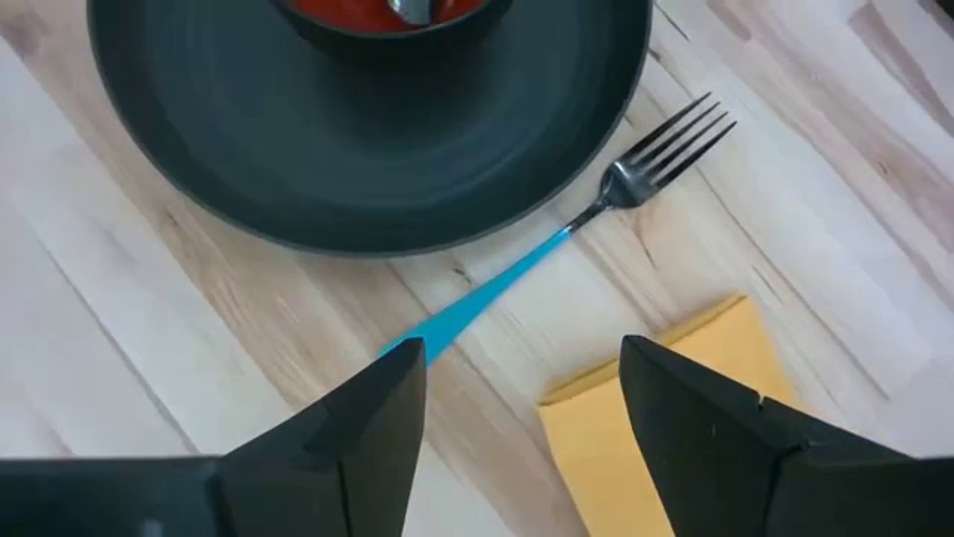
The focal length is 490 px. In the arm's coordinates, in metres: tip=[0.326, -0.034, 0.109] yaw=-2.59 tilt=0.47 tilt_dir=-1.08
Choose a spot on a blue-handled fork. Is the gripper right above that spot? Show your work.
Blue-handled fork: pixel (513, 284)
Going straight down, the gripper lands at: (492, 339)
Error right in the image ≈ 0.010 m
Error up in the image ≈ 0.026 m
Image right, in the arm's axes = (cos(yaw), sin(yaw)) = (cos(-2.59), sin(-2.59)) = (-0.852, -0.524)
Image up, in the arm's axes = (-sin(yaw), cos(yaw)) = (0.524, -0.852)
Move = error right · image right + error up · image up = 0.010 · (-0.852, -0.524) + 0.026 · (0.524, -0.852) = (0.005, -0.027) m
Goal = tip + move = (0.326, -0.034) + (0.005, -0.027) = (0.331, -0.061) m
Length of the move = √(0.005² + (-0.027)²) = 0.027 m
Lined up (within 0.02 m)? 0.027 ≥ 0.02, so no
